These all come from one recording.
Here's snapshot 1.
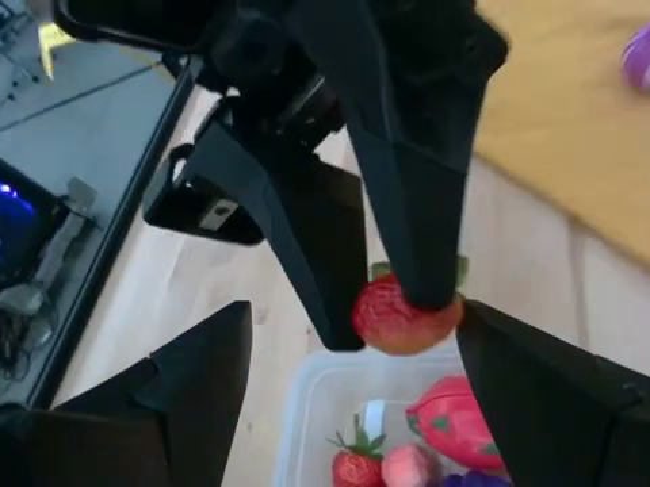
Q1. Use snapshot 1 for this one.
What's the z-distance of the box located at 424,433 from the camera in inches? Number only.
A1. 9.4

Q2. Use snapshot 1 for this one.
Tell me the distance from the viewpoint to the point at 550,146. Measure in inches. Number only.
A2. 12.9

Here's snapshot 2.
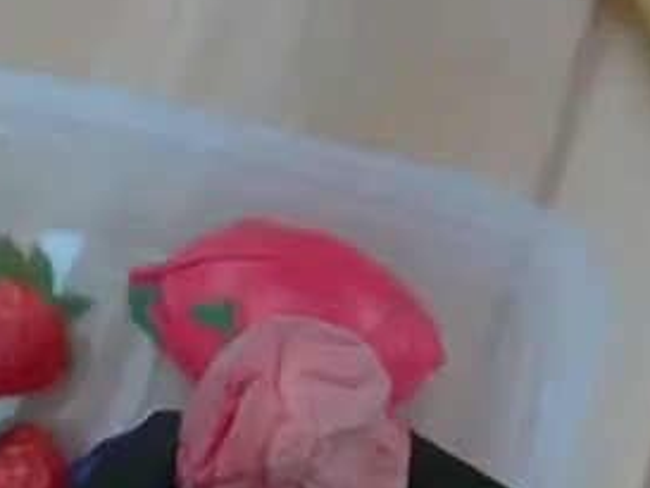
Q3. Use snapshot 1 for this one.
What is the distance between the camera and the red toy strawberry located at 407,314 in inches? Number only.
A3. 3.7

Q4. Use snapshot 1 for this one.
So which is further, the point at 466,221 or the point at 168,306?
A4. point at 168,306

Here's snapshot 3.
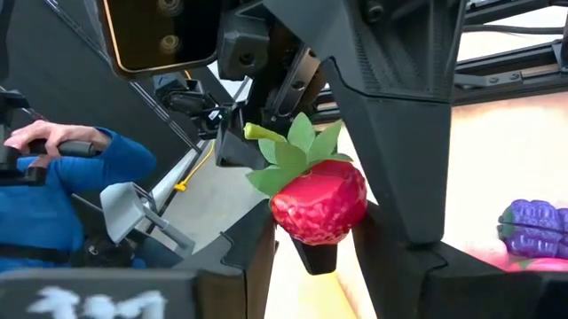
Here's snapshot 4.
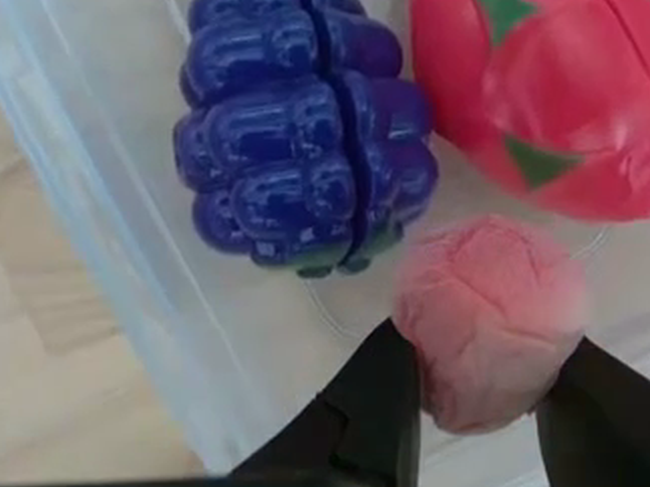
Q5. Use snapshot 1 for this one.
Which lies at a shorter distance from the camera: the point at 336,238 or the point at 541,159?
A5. point at 336,238

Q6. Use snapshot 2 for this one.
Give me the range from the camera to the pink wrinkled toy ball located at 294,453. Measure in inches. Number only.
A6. 2.9

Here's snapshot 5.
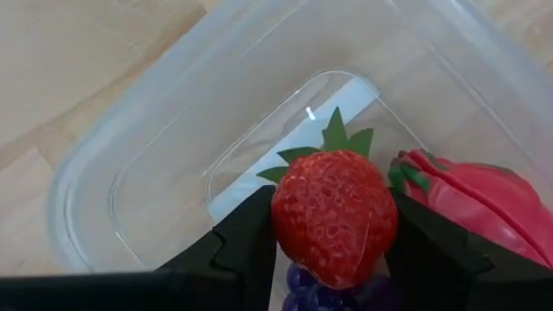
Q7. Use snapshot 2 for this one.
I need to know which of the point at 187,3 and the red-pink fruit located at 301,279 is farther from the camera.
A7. point at 187,3

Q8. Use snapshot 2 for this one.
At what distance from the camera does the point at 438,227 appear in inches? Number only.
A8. 9.0

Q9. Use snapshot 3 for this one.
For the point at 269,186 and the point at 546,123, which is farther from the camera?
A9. point at 546,123

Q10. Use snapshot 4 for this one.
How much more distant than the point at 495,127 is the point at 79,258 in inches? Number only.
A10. 1.9

